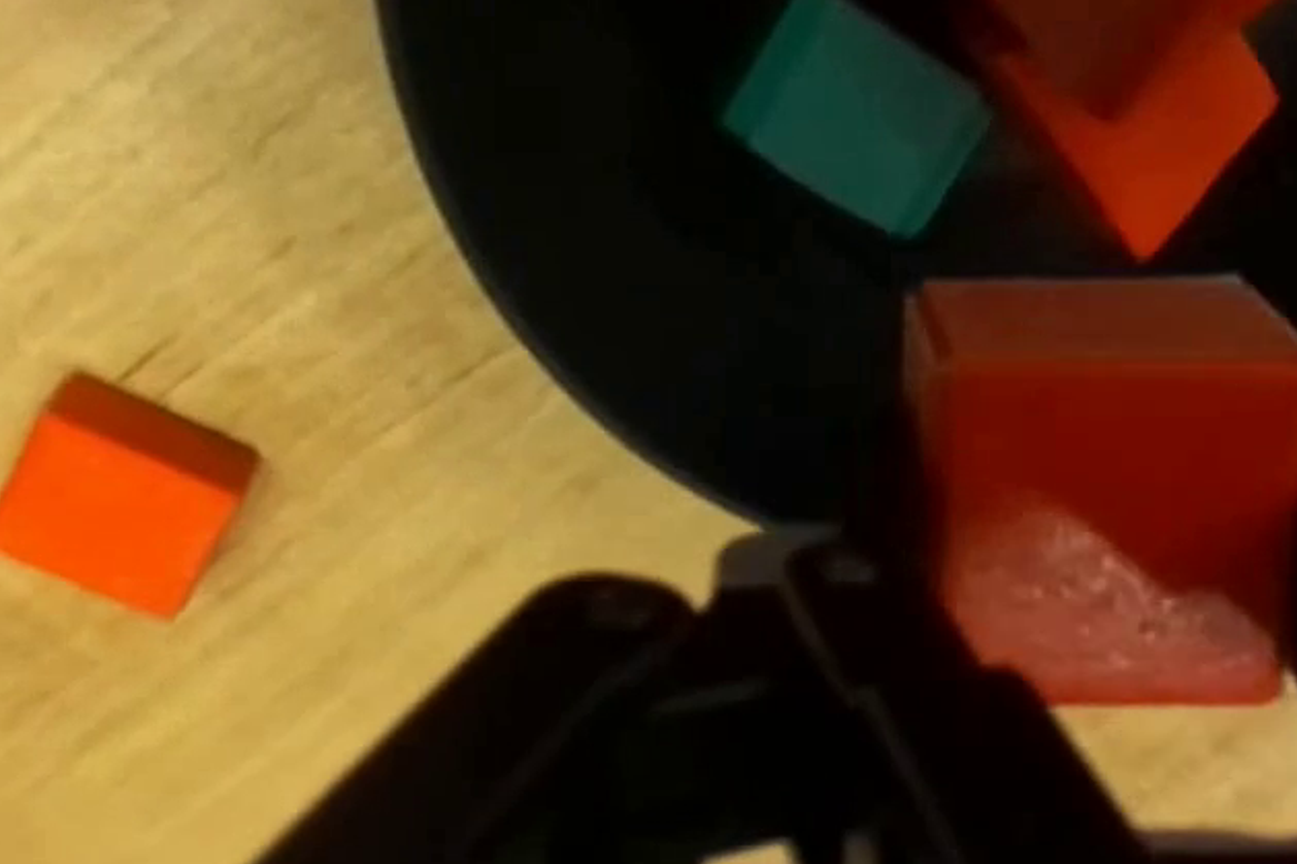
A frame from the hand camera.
Shifting my gaze from the teal block at column 856, row 112 to the red block at column 1114, row 394 in this shot, do my eyes move left or right?
right
Suppose the photo is turned upside down. Does the red block at column 1114, row 394 end up nearer the top than the teal block at column 856, row 112?
yes
To blur out the teal block at column 856, row 112 for privacy, which half of the image should I blur, right or left?
right
Turn the image a quarter turn anticlockwise: which of the teal block at column 856, row 112 or the red block at column 1114, row 394 is then nearer the left-hand edge?
the teal block
After turning the image a quarter turn clockwise, would the orange-red block at column 124, row 493 sit above or below the red block at column 1114, row 394?
above
If both were identical tools, which would look larger to this wrist camera, the red block at column 1114, row 394 or the orange-red block at column 124, row 493?
the red block
